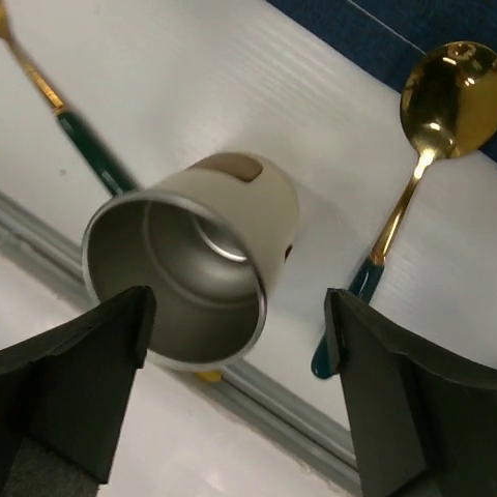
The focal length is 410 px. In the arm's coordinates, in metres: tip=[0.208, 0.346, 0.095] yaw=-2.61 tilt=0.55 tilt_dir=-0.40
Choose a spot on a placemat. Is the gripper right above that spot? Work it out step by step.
Placemat: pixel (383, 35)
Going straight down, the gripper lands at: (286, 232)
Gap right in the image ≈ 0.034 m
Gap up in the image ≈ 0.088 m
Image right, in the arm's axes = (cos(yaw), sin(yaw)) = (cos(-2.61), sin(-2.61)) = (-0.862, -0.507)
Image up, in the arm's axes = (-sin(yaw), cos(yaw)) = (0.507, -0.862)
Move = gap right × image right + gap up × image up = 0.034 × (-0.862, -0.507) + 0.088 × (0.507, -0.862) = (0.015, -0.093) m
Goal = tip + move = (0.208, 0.346) + (0.015, -0.093) = (0.223, 0.253) m
Length of the move = √(0.015² + (-0.093)²) = 0.094 m
Lined up (within 0.02 m)? 0.094 ≥ 0.02, so no
